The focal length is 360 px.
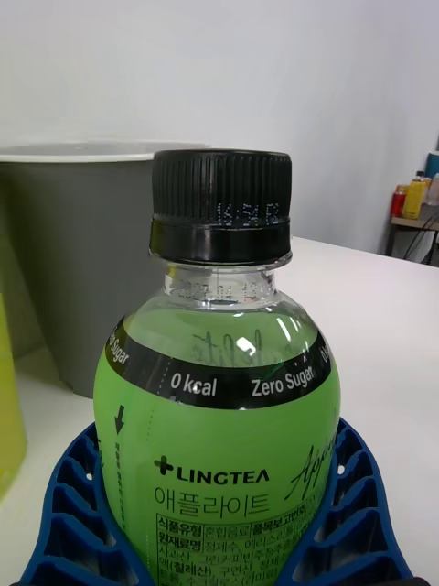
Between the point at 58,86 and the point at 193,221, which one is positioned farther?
the point at 58,86

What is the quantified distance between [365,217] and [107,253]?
1323mm

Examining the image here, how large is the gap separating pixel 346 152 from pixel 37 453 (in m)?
1.078

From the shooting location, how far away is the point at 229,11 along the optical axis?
1.771 feet

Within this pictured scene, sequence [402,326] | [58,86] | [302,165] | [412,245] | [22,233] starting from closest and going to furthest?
[22,233] < [58,86] < [402,326] < [302,165] < [412,245]

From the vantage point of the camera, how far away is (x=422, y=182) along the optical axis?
1638 millimetres

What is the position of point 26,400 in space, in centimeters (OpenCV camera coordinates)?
(-19.4, 10.7, 36.0)

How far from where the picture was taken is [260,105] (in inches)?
26.15

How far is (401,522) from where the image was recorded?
24.9 cm

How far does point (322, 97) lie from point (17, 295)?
794mm

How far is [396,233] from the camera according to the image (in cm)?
181.3

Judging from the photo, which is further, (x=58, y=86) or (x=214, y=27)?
(x=214, y=27)

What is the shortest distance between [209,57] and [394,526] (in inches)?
23.94

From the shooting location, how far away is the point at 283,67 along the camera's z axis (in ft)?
2.253

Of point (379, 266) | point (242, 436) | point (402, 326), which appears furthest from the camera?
point (379, 266)

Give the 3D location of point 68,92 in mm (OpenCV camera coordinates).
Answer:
(-164, -220, 388)

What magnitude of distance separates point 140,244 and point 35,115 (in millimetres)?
211

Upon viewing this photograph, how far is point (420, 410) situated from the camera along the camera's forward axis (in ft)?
1.146

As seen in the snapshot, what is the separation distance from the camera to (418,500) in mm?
263

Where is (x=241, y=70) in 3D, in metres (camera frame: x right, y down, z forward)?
(0.040, -0.376, 0.599)

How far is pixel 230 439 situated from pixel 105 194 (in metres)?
0.219

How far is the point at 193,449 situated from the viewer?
7.7cm

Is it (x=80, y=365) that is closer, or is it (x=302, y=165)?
(x=80, y=365)
